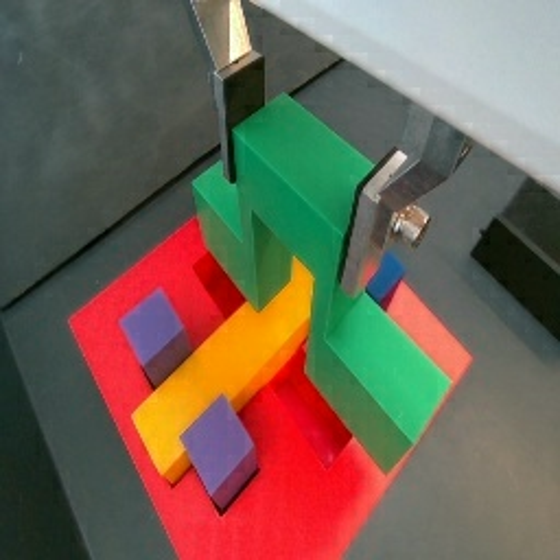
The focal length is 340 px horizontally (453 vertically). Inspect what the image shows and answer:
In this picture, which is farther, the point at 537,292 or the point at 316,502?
the point at 537,292

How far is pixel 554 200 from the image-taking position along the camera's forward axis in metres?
0.357

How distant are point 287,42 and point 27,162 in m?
0.322

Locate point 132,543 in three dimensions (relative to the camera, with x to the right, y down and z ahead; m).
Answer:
(-0.108, 0.149, 0.259)

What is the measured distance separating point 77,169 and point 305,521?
1.074 feet

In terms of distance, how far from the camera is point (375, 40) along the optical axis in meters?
0.069

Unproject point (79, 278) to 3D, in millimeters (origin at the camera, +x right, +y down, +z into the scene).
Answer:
(-200, -3, 352)

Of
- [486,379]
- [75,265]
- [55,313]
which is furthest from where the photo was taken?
[75,265]

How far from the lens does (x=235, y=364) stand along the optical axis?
9.11 inches

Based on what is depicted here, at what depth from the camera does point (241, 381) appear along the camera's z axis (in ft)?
0.743

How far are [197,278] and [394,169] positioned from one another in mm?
210

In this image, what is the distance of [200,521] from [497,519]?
23.2 cm

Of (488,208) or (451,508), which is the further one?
(488,208)

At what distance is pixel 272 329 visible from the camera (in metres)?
0.242

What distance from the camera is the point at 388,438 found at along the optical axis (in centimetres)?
16.5

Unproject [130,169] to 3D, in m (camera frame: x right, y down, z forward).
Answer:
(-0.157, -0.093, 0.374)

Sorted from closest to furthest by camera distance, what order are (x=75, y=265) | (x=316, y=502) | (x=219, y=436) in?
1. (x=219, y=436)
2. (x=316, y=502)
3. (x=75, y=265)

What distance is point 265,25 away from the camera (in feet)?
1.419

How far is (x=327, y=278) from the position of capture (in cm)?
14.5

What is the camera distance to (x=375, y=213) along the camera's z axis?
0.359ft

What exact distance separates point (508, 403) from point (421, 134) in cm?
29.5

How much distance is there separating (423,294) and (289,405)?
168 mm

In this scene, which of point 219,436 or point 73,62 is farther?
point 73,62
